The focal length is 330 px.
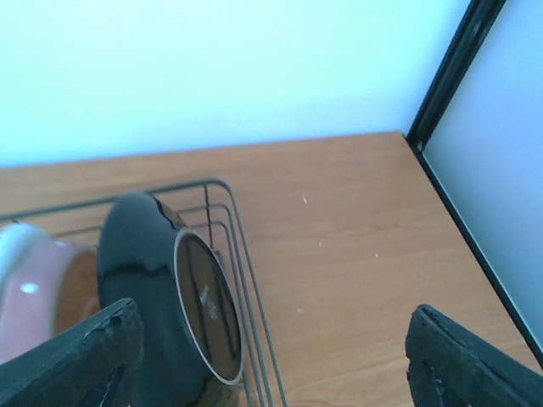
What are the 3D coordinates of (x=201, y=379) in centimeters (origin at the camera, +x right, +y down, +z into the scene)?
(-4.3, 11.1, 20.5)

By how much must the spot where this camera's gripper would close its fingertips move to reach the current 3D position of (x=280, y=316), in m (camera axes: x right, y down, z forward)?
(0.009, 0.104, 0.299)

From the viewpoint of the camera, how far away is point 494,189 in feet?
1.587

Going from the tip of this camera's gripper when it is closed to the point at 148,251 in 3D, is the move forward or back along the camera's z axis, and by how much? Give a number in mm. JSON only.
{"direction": "forward", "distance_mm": 120}

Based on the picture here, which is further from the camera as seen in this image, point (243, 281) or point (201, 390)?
point (243, 281)

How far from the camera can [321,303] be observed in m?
0.406

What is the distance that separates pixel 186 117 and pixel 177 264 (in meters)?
0.351

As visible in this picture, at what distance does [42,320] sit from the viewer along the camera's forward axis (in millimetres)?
202

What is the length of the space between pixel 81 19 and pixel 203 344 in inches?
15.66

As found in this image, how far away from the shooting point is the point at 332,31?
1.480ft

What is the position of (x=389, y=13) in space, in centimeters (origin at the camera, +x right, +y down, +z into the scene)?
(16.0, -25.4, 44.4)

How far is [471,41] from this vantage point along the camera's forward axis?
471 mm

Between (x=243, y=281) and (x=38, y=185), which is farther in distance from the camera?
(x=38, y=185)

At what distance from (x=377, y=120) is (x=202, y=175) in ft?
1.060

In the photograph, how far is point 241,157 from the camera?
554 mm

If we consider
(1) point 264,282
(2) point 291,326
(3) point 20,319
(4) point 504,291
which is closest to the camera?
(3) point 20,319

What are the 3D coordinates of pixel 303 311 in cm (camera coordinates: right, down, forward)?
(3.9, 13.2, 39.9)

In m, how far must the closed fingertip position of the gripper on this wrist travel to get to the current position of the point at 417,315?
0.039

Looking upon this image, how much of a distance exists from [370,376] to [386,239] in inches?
7.13

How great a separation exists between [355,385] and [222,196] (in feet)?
0.989

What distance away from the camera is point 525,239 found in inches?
17.28

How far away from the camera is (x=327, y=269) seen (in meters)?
0.434

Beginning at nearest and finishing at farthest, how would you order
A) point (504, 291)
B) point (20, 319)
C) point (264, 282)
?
point (20, 319) → point (264, 282) → point (504, 291)

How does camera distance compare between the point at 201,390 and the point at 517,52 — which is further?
the point at 517,52

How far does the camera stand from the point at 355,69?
50.3 centimetres

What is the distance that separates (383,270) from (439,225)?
12.3cm

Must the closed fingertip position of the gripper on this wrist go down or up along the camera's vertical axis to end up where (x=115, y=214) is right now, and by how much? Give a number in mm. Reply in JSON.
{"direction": "up", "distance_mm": 24}
